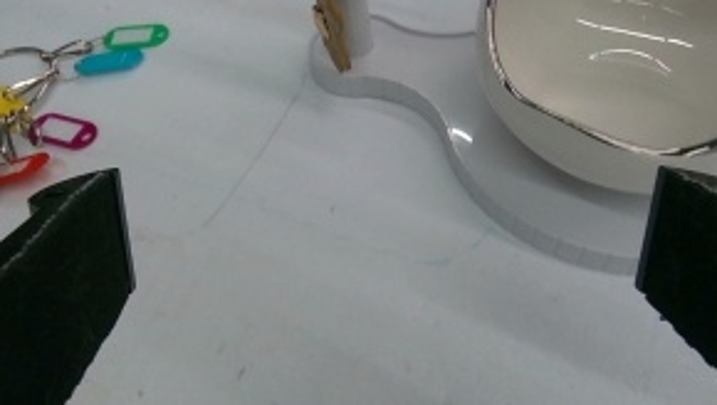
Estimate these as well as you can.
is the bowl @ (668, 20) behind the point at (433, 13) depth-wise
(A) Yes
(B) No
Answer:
(B) No
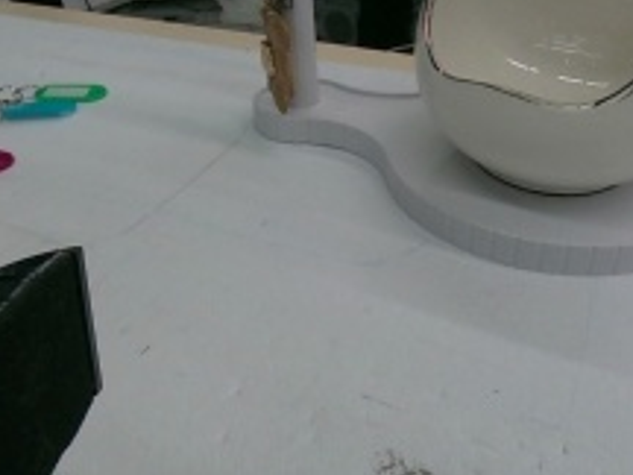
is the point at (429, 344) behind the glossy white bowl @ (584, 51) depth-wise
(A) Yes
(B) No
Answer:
(B) No
